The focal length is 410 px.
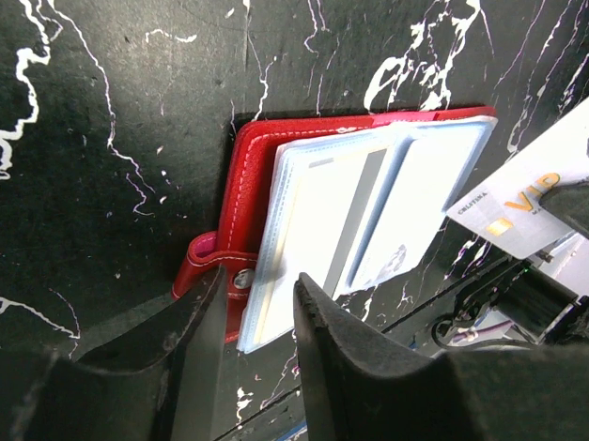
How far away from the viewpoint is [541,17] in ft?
0.657

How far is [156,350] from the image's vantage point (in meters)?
0.074

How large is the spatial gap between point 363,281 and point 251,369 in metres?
0.078

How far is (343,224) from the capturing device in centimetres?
16.9

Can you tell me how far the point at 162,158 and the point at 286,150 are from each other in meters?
0.036

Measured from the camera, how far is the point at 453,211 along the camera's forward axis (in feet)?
0.741

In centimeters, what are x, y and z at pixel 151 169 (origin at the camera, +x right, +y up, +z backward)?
(-4.0, 1.4, -11.2)

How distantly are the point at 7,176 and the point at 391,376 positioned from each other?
0.305 feet

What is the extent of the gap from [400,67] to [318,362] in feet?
0.396

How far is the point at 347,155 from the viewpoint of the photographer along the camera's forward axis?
142 mm

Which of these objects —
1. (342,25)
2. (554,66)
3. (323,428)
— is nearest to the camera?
(323,428)

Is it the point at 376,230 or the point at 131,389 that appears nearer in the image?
the point at 131,389

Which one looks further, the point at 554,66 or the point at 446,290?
the point at 446,290

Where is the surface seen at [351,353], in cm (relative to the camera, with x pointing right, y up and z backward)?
(1.0, -2.4, -7.3)

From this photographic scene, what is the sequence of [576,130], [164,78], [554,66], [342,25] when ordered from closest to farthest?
[164,78], [342,25], [576,130], [554,66]

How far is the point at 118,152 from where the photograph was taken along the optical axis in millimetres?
103

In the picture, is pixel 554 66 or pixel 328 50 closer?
pixel 328 50

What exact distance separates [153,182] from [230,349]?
0.353ft

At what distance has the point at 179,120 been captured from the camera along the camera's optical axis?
10.9 cm

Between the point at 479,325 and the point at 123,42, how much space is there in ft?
1.725

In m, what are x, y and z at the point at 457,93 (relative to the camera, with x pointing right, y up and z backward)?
(0.074, 0.058, -0.192)

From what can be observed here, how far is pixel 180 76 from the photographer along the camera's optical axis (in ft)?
0.336

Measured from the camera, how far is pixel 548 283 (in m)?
0.437
